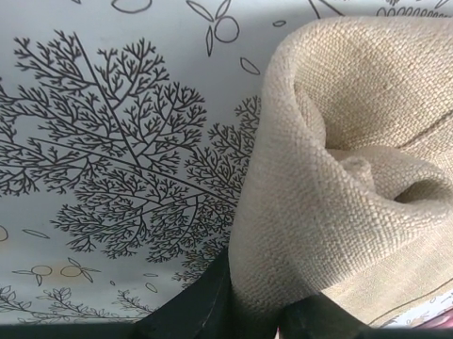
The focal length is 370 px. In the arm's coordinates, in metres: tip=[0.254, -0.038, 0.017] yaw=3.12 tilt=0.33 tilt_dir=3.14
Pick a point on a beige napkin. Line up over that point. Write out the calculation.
Beige napkin: at (402, 173)
Spot straight below the gripper: (253, 251)
Gap right in the picture ≈ 0.040 m
Gap up in the picture ≈ 0.051 m
Picture right, in the arm's axes = (cos(yaw), sin(yaw)) = (cos(3.12), sin(3.12)) = (-1.000, 0.022)
Picture up, in the arm's axes = (-sin(yaw), cos(yaw)) = (-0.022, -1.000)
Move = gap right × picture right + gap up × picture up = 0.040 × (-1.000, 0.022) + 0.051 × (-0.022, -1.000) = (-0.041, -0.050) m
New position = tip + move = (0.254, -0.038) + (-0.041, -0.050) = (0.213, -0.088) m
Distance to move = √((-0.041)² + (-0.050)²) = 0.065 m
Lined up to begin with (within 0.02 m)? 0.065 ≥ 0.02, so no
